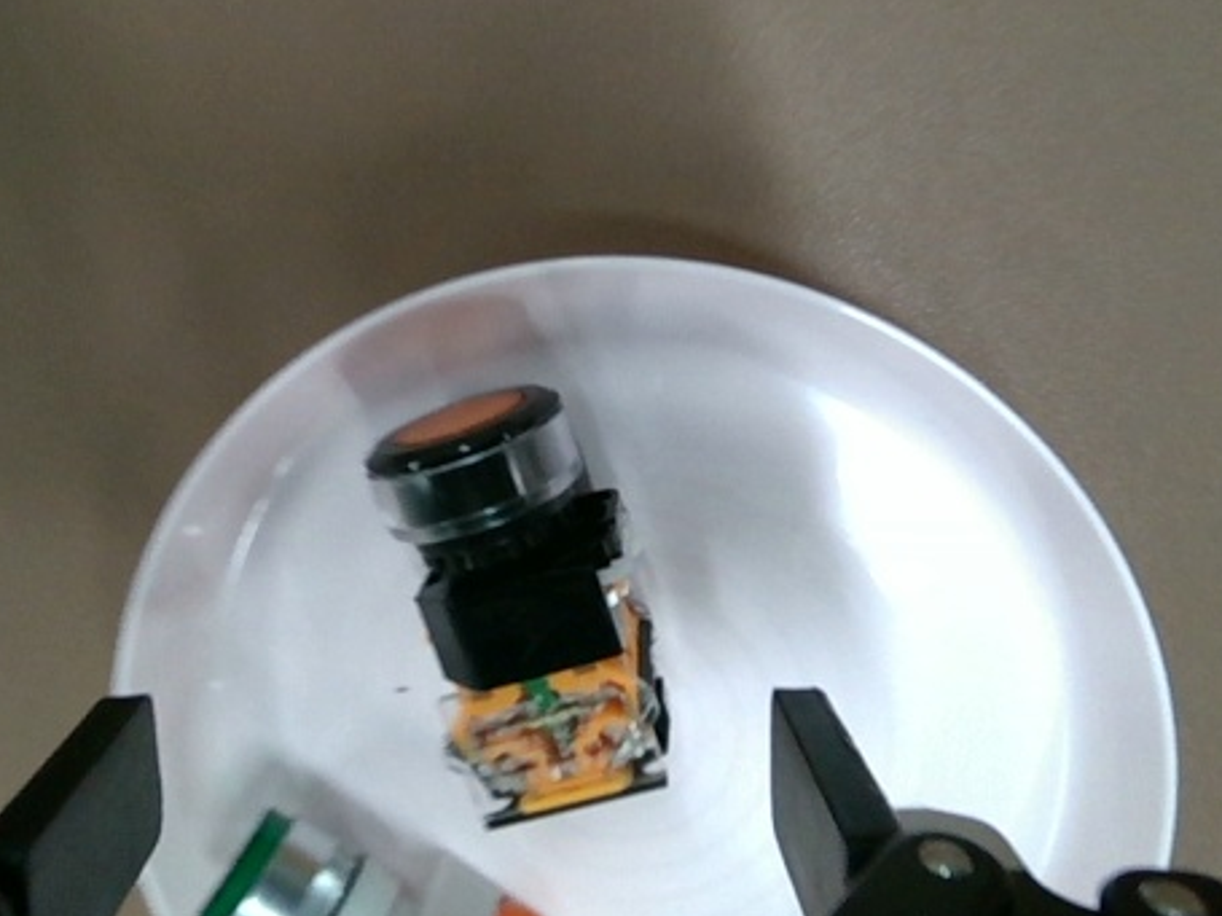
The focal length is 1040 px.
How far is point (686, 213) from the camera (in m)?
0.185
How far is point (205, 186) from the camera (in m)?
0.196
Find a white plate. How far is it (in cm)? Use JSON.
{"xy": [858, 530], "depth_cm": 18.4}
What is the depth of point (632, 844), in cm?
20.0
